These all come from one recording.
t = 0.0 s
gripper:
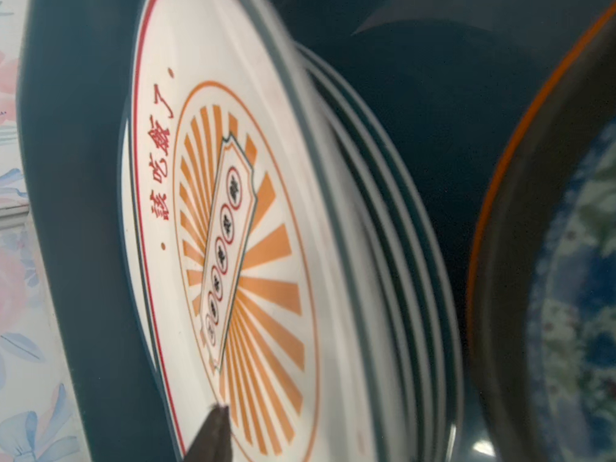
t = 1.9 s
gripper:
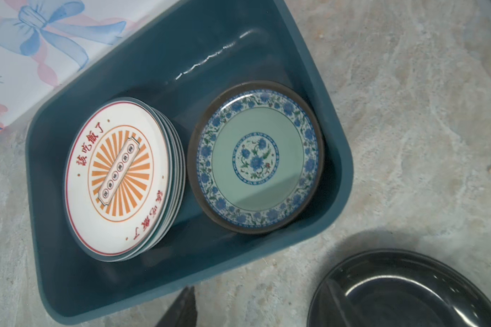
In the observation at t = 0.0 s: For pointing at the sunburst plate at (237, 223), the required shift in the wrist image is up.
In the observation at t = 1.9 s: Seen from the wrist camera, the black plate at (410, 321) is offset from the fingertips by 13 cm right.
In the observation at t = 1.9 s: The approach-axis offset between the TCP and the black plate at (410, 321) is 7 cm.
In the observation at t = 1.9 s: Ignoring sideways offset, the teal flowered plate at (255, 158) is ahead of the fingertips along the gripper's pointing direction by 17 cm.
